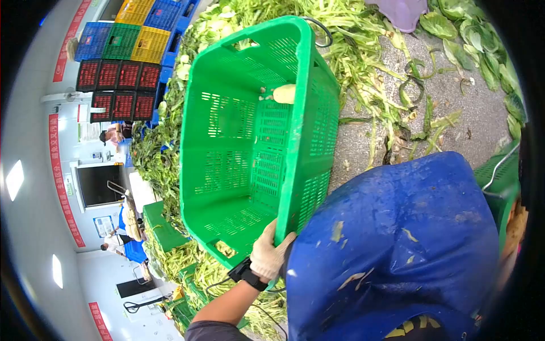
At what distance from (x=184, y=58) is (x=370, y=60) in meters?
1.250

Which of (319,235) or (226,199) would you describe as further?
(226,199)

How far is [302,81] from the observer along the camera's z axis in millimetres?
273

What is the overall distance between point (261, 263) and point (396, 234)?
27.7cm

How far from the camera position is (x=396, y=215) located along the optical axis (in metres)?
0.275

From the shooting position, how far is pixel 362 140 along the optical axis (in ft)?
1.773

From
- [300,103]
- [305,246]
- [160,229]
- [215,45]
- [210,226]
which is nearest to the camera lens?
[305,246]

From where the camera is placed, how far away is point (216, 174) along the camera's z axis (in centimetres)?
73.5

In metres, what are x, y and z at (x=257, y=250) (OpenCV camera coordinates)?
(-0.020, 0.174, 0.335)

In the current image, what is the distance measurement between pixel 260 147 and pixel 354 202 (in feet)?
1.901

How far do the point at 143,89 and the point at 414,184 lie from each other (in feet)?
7.198

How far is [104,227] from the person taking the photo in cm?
423.1

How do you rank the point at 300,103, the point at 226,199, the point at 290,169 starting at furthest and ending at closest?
the point at 226,199 > the point at 290,169 > the point at 300,103

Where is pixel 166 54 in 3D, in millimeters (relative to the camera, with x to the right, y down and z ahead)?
(-1126, -1255, 1404)

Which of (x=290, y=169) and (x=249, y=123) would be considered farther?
(x=249, y=123)

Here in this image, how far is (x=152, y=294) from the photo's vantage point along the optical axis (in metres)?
4.051

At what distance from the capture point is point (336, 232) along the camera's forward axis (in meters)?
0.250

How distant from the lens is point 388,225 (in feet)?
0.882

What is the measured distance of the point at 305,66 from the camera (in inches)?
10.52

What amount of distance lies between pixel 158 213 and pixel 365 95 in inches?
70.89

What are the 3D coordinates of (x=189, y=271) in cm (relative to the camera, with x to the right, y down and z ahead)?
(-48.5, 65.3, 87.1)

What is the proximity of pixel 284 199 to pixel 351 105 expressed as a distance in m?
0.453

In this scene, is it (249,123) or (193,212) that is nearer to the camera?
(193,212)
